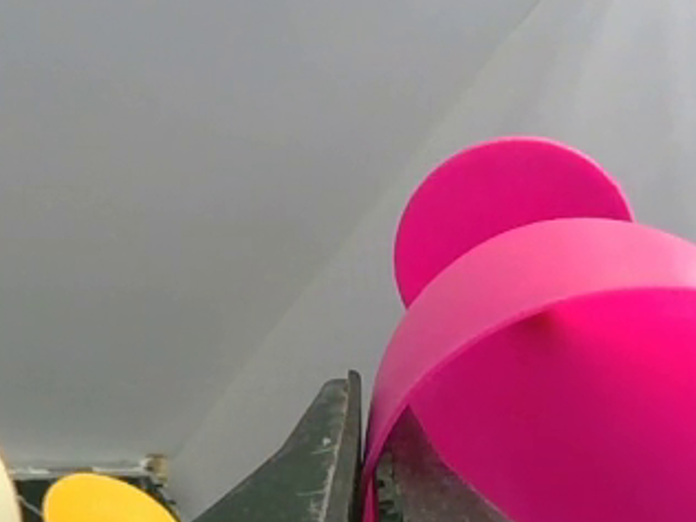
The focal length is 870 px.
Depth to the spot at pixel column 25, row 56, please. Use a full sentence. The camera sees the spot at pixel column 25, row 56 at a depth of 68.2 centimetres.
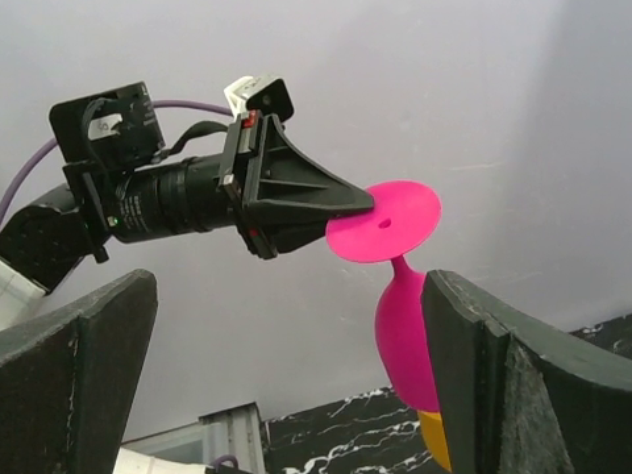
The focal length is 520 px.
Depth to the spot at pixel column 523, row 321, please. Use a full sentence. The camera sees the spot at pixel column 523, row 321 at a depth of 10.1 centimetres.
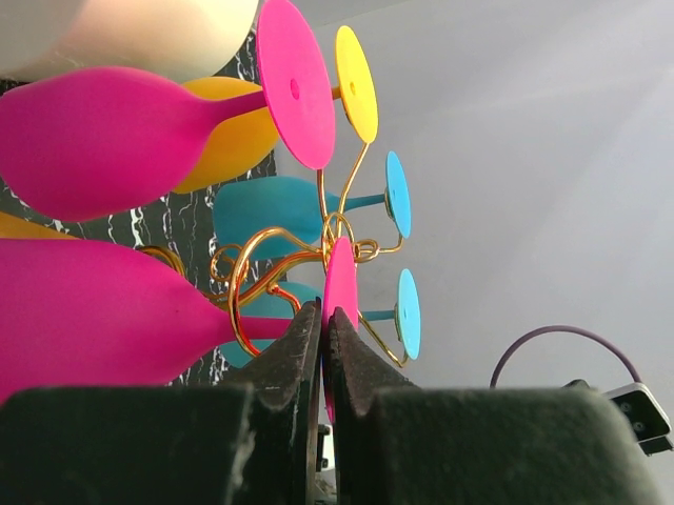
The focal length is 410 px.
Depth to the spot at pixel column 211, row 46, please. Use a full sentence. The camera sees the spot at pixel column 211, row 46 at a depth of 35.1 centimetres.
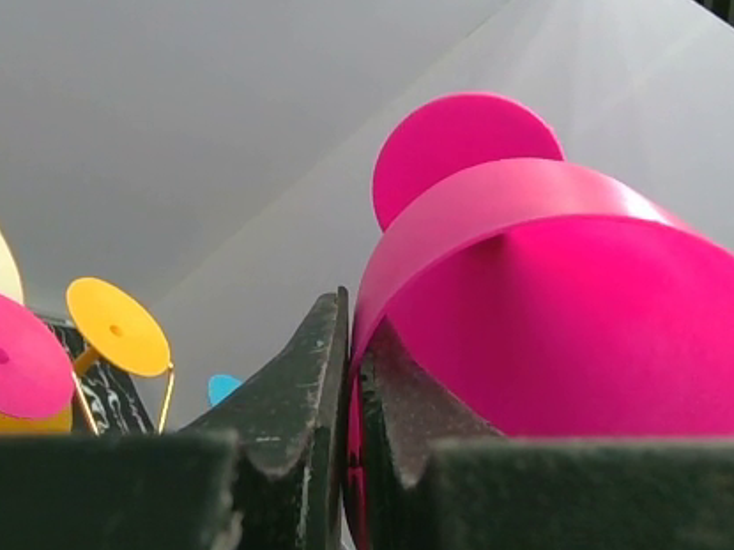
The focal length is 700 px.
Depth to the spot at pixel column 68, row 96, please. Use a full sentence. The camera sees the spot at pixel column 68, row 96 at a depth of 74.5 centimetres.
